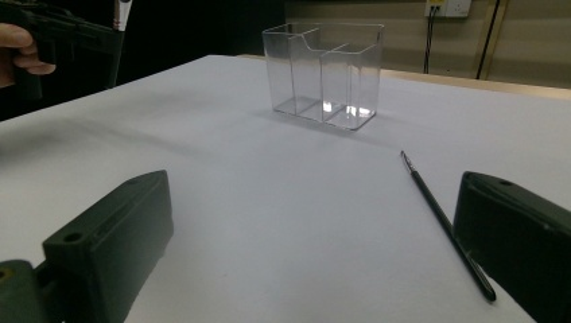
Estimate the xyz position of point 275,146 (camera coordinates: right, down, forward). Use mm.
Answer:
(-10, -16, 318)

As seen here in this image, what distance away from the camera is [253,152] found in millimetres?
311

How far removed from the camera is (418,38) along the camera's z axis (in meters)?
1.400

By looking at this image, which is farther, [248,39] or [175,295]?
[248,39]

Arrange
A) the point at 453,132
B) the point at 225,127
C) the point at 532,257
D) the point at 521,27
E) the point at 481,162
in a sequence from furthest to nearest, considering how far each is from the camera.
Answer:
the point at 521,27, the point at 225,127, the point at 453,132, the point at 481,162, the point at 532,257

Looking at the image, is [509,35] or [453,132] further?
[509,35]

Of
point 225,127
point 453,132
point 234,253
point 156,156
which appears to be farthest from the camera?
point 225,127

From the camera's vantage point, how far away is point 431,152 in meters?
0.275

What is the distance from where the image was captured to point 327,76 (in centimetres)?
31.1

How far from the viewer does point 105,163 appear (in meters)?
0.327

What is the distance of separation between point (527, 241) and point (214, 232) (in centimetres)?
19.3

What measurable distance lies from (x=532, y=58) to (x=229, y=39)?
4.194 ft

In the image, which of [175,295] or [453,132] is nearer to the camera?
[175,295]

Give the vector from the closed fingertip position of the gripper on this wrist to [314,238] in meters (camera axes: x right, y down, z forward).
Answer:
(0.012, 0.048, 0.093)

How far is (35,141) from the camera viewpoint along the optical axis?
1.279 feet

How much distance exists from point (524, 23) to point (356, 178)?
1.397 m

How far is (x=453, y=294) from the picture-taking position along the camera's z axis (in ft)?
0.530

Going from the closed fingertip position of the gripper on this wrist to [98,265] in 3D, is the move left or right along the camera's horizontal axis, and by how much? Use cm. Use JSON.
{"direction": "left", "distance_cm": 4.5}

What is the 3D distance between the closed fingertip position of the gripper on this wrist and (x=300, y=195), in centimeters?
13.5

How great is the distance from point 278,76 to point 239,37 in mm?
1095

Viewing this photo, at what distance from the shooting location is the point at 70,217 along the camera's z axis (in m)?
0.254

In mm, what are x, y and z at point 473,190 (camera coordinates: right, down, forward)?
(52, 8, 80)

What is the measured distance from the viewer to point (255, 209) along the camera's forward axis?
0.238 m

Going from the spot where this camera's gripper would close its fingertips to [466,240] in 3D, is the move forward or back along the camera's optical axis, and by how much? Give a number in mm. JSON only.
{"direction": "back", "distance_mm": 28}

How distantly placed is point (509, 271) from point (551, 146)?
0.878ft

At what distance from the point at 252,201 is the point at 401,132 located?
0.178 meters

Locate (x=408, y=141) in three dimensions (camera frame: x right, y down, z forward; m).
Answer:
(0.125, -0.019, 0.296)
